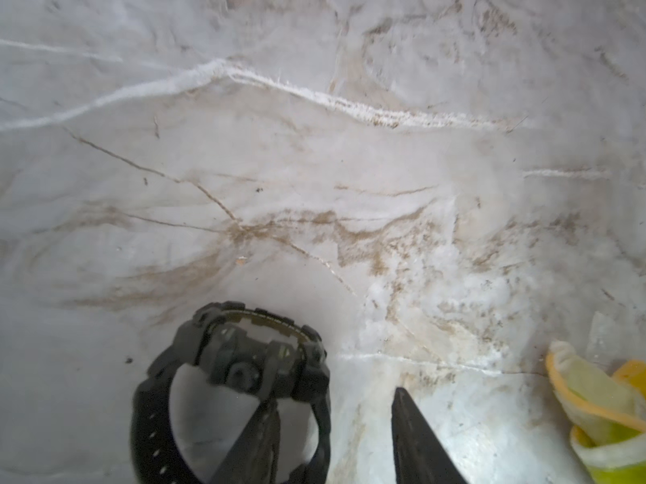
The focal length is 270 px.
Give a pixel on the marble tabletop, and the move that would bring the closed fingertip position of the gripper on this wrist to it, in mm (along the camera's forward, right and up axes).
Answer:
(325,167), offset (65, -1, 93)

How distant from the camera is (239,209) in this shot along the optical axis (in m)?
0.146

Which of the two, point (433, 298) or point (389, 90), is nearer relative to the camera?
point (433, 298)

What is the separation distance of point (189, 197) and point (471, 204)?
0.161m

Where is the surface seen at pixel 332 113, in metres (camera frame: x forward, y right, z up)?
(0.169, 0.006, 0.073)

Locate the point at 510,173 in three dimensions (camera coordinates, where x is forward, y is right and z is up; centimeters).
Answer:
(17.1, 12.0, 4.1)

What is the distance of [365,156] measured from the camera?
0.535 feet

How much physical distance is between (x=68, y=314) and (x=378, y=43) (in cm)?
22.8

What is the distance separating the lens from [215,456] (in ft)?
0.380

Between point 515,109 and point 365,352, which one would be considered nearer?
point 365,352

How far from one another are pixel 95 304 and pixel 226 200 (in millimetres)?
74

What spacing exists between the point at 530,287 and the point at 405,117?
0.121 meters

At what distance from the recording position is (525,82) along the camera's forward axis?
194mm

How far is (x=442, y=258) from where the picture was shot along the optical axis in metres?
0.151

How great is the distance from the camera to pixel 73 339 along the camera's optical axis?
12.3 cm

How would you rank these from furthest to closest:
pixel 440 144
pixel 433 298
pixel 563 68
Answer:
1. pixel 563 68
2. pixel 440 144
3. pixel 433 298

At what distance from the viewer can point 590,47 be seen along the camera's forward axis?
8.31 inches

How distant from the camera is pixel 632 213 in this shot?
17.4cm
